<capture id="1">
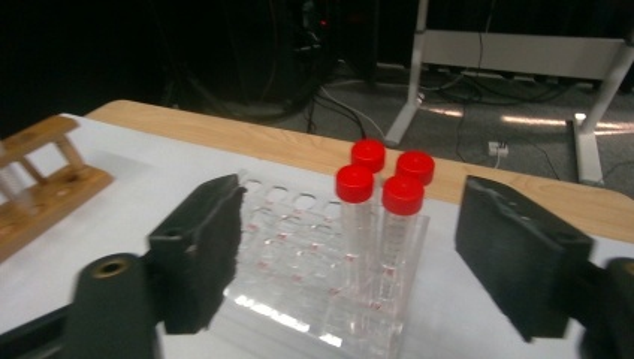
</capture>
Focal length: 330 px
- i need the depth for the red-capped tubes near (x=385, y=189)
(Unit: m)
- approx. 0.16 meters
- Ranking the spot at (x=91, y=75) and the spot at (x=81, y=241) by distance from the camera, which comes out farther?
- the spot at (x=91, y=75)
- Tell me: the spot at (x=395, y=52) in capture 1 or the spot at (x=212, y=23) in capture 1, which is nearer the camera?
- the spot at (x=212, y=23) in capture 1
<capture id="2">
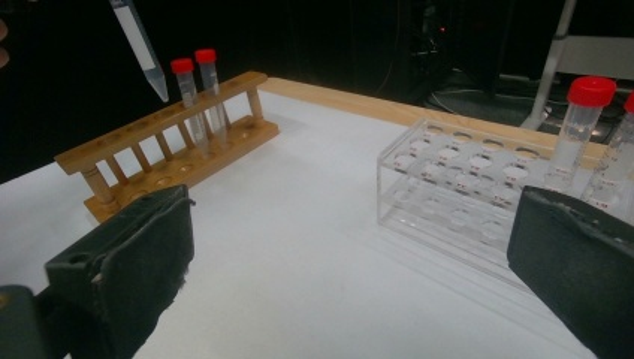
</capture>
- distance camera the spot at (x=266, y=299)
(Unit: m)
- approx. 0.25 meters
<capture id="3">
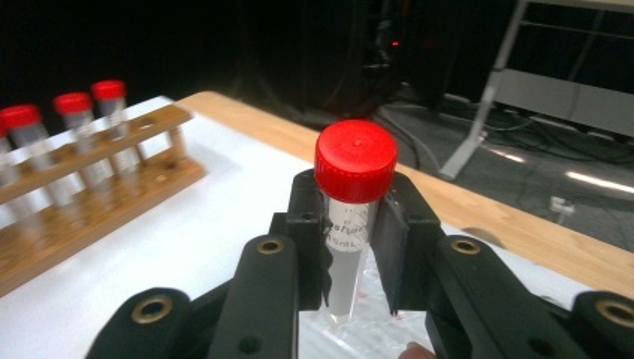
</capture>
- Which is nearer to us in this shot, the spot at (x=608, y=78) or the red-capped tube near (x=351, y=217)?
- the red-capped tube near (x=351, y=217)
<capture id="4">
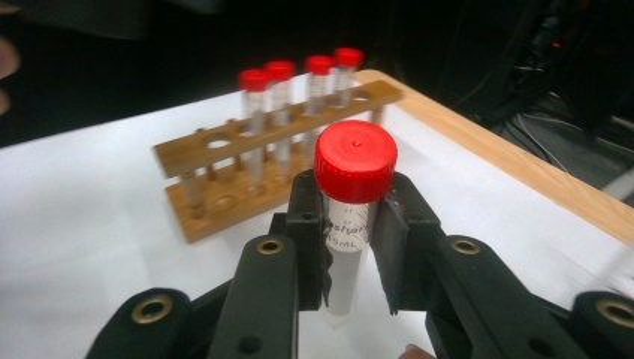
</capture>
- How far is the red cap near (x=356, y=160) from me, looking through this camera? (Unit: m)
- approx. 0.07 meters
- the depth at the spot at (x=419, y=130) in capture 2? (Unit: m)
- approx. 0.28 meters
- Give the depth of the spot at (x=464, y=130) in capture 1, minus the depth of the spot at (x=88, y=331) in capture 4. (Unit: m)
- 1.27 meters
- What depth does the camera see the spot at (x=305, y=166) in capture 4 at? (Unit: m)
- approx. 0.35 meters
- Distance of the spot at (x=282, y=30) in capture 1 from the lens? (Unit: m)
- approx. 1.44 meters
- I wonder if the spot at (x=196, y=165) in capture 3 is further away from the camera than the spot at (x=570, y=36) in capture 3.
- no
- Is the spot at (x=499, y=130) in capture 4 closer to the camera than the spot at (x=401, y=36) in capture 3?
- yes
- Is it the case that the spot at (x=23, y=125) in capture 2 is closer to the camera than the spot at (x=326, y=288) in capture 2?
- no
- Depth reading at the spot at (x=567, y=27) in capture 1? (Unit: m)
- approx. 1.54 meters
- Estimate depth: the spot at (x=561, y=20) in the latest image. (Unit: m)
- approx. 1.58 meters
